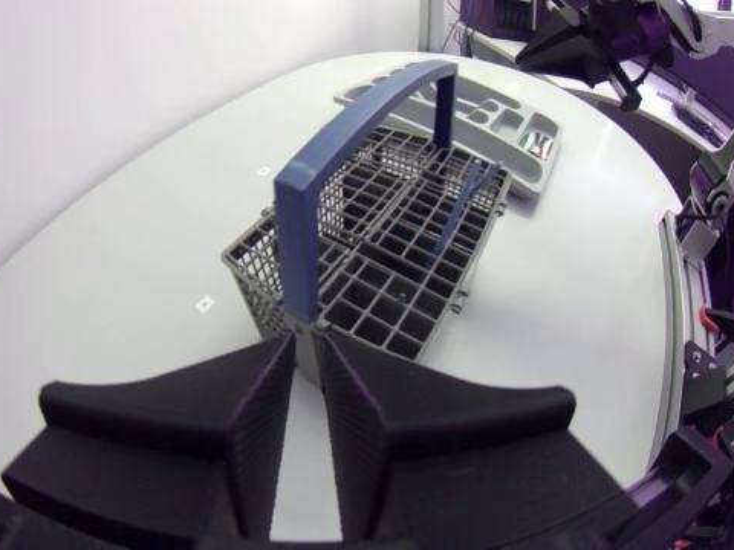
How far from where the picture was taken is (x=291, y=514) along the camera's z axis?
0.218m

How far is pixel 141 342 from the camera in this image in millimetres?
295

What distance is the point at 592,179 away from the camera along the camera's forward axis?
0.508 meters

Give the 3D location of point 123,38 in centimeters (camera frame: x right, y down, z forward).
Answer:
(-38.8, -39.3, 36.6)

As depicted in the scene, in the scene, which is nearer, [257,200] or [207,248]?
[207,248]

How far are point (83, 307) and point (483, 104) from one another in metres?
0.720

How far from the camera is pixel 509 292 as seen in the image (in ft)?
1.176

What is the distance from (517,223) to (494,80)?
570 millimetres

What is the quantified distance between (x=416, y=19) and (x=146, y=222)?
55.70 inches

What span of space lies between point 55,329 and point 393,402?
0.440 meters

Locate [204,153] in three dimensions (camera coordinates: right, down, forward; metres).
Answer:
(-0.266, -0.202, 0.504)

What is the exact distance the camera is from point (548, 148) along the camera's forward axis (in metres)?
0.535

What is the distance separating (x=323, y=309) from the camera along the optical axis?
0.652 ft

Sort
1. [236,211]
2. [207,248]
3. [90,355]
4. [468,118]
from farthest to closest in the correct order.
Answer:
[468,118], [236,211], [207,248], [90,355]

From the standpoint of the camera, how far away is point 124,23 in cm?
35.1

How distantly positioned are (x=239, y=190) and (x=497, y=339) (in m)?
0.375

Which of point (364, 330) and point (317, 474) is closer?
point (364, 330)

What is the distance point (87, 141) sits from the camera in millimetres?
412

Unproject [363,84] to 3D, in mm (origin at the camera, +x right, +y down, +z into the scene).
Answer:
(4, -336, 552)

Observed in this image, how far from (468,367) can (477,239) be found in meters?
0.128

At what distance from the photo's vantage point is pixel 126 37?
369 mm

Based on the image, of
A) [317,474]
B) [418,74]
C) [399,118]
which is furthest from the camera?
[399,118]

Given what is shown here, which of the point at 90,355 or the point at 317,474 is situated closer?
the point at 317,474
